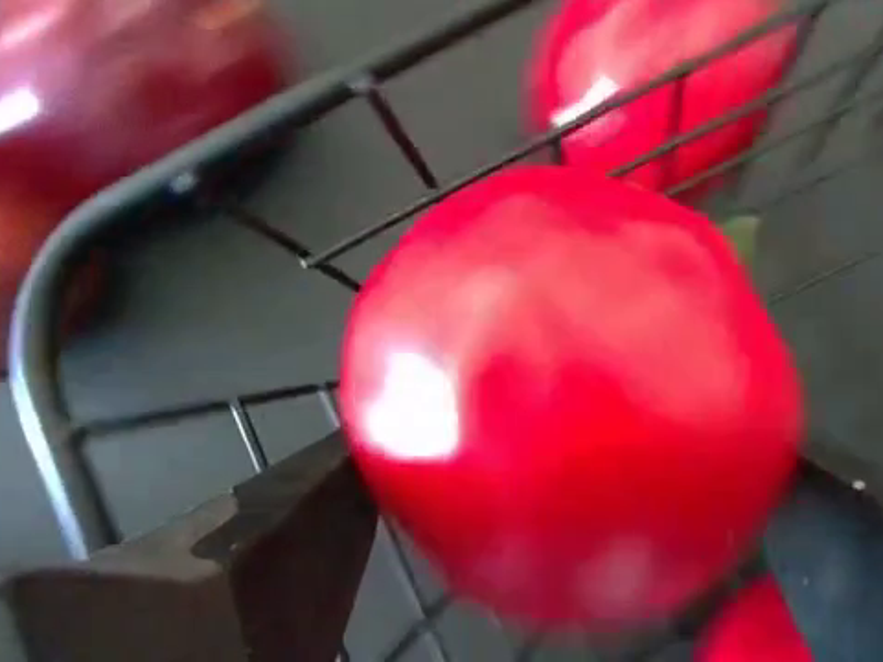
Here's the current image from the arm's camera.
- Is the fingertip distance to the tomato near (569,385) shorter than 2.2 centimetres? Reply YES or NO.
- NO
